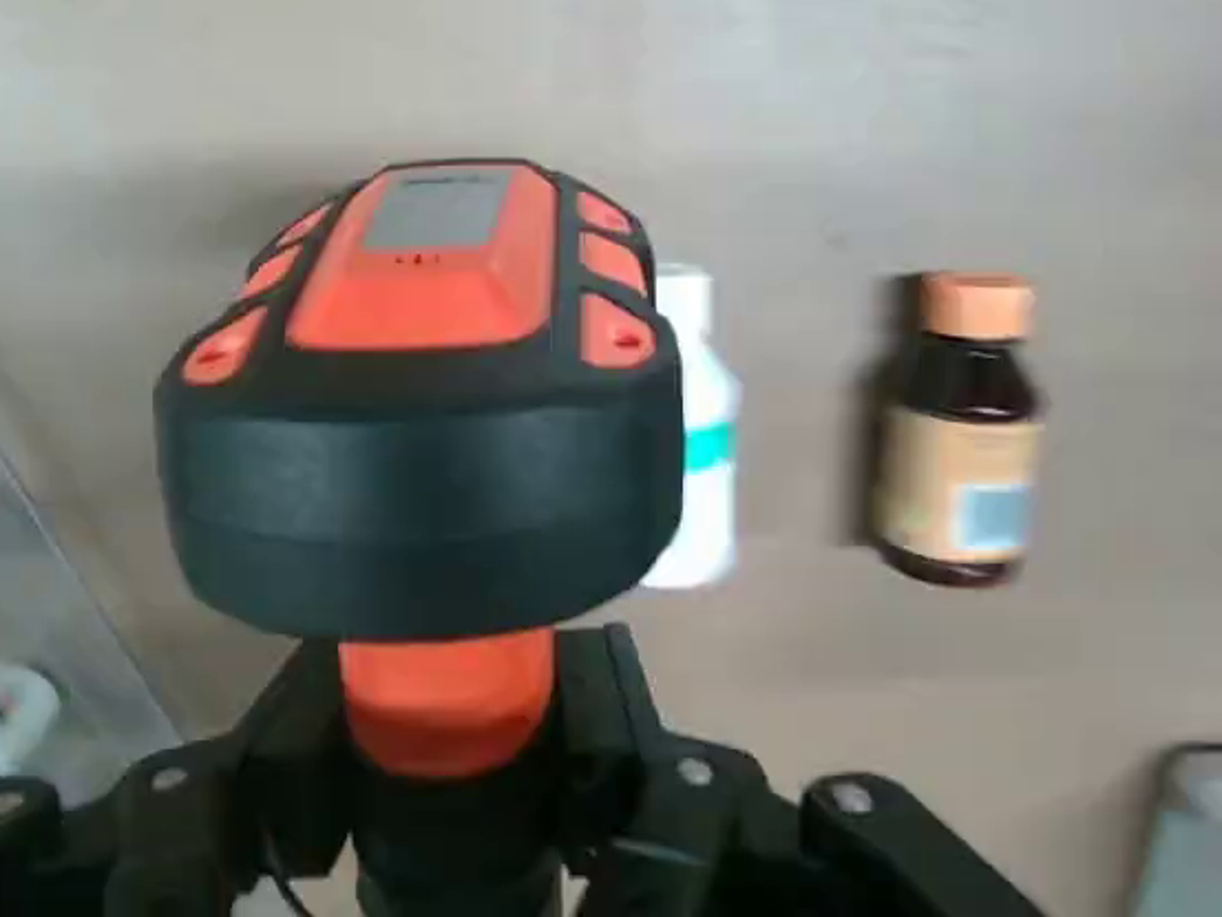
After turning the image a quarter turn counterclockwise, would the white bottle near <699, 557> sit above or below the brown bottle near <960, 447>? below
If the image were flipped top-to-bottom, would the brown bottle near <960, 447> lie to the right or left of the white bottle near <699, 557>? right
